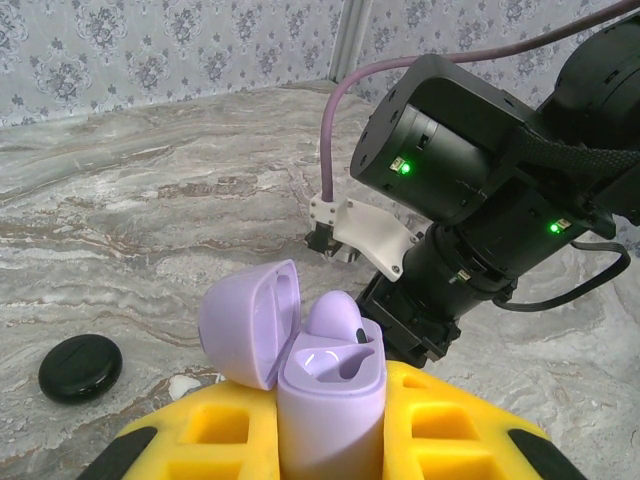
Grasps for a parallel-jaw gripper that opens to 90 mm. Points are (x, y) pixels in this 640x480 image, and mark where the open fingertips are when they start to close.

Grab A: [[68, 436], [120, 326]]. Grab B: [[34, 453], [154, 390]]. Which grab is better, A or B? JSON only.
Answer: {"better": "A", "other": "misses"}

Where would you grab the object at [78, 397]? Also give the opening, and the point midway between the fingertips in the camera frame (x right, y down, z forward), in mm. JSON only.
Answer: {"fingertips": [[21, 400], [136, 351]], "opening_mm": 72, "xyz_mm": [-163, 93, 270]}

